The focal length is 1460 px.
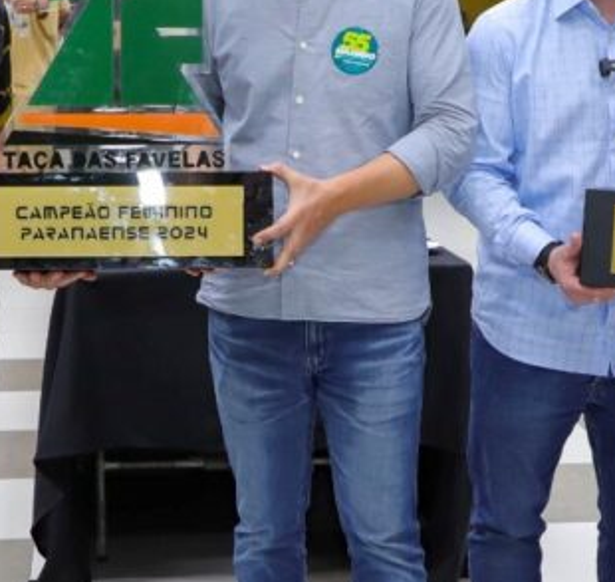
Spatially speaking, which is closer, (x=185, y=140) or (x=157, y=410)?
(x=185, y=140)

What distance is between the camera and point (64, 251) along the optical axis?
6.37 feet

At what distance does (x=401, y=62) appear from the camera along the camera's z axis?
6.73 ft

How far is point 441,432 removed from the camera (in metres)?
2.95

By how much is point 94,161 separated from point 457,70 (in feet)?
1.70

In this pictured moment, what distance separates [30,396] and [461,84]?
9.35 ft

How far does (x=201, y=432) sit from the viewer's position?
9.93ft

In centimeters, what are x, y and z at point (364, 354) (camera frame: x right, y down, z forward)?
(8, 9, 209)

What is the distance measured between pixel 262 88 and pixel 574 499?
199 cm

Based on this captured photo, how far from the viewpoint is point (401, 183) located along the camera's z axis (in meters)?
1.99

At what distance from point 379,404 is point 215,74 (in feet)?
1.77

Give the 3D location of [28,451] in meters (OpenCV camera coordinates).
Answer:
(-0.77, 0.44, 4.03)

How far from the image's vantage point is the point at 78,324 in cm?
296

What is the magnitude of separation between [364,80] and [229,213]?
0.28 m

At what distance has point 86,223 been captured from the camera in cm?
195

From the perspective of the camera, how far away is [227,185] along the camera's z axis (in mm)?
1955

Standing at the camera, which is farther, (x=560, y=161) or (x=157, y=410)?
(x=157, y=410)

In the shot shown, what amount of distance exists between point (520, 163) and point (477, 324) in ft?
0.84

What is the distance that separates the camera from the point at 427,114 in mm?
2046

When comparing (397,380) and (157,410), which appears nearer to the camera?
(397,380)

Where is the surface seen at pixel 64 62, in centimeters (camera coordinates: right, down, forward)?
(-36, -34, 218)
